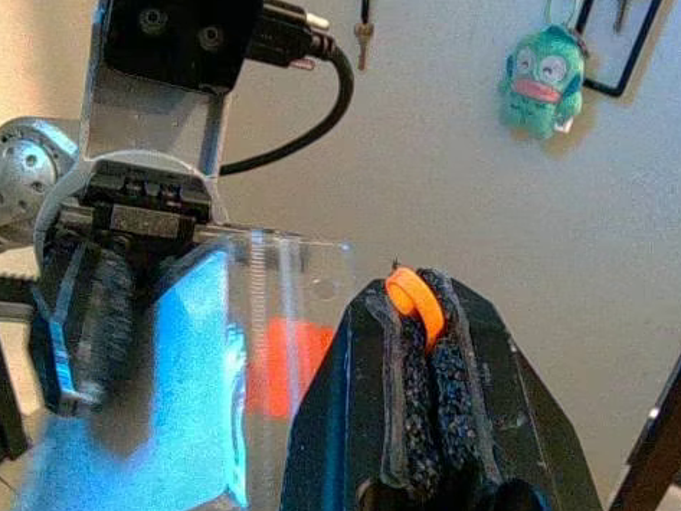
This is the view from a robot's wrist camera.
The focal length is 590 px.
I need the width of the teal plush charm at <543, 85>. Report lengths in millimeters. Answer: 72
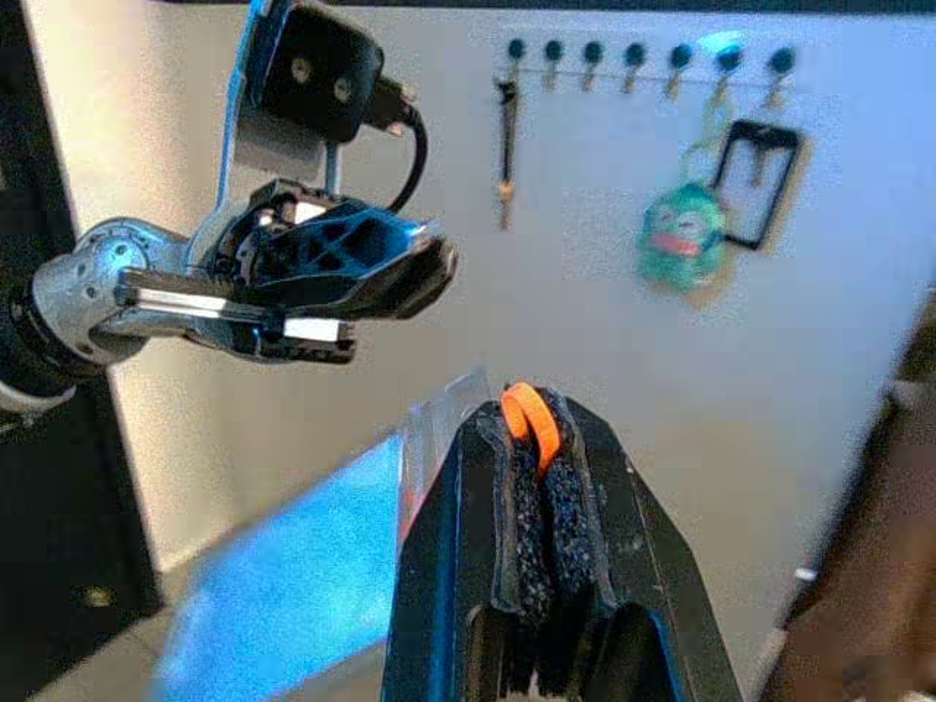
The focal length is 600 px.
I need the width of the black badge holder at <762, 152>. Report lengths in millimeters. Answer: 62
